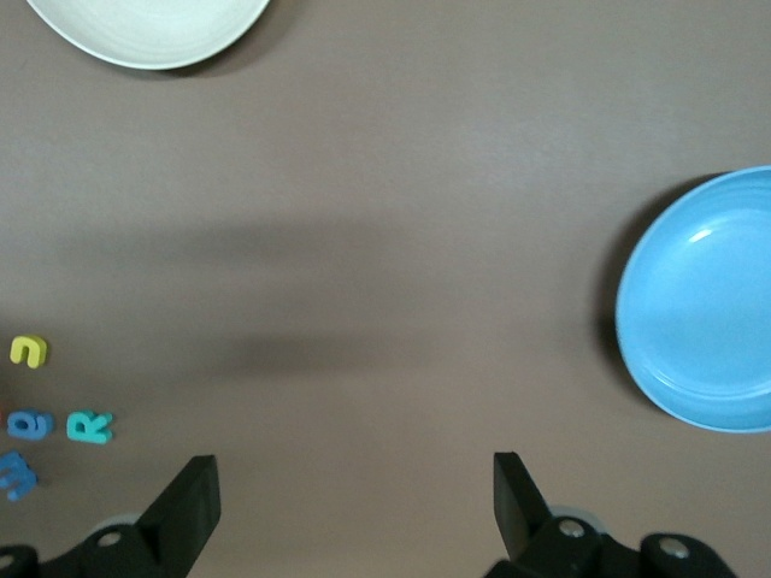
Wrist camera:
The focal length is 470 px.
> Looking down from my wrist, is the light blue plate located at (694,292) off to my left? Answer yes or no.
No
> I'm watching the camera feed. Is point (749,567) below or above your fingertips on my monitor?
Below
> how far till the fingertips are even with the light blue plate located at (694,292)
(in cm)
19.0 cm
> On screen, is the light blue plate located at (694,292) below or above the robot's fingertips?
Above
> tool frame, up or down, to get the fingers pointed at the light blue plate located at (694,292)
Up
